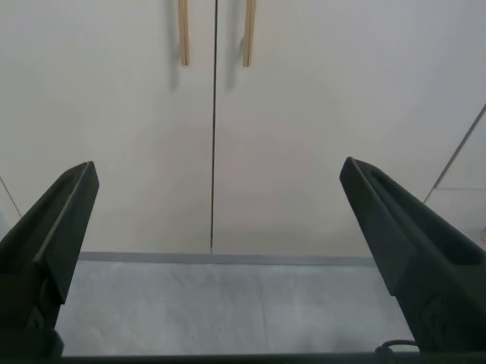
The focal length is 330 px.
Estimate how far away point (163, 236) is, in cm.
70.7
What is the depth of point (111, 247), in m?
0.731
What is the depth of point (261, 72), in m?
0.450
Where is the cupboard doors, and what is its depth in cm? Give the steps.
Position in the image: (278, 130)
Edge pixels: (216, 128), (467, 128)
Apparent size = 467 − 216 = 251 px
True size ≈ 40.0 cm
Depth = focal length × true size ÷ apparent size = 330 × 40.0 ÷ 251 = 52.6 cm
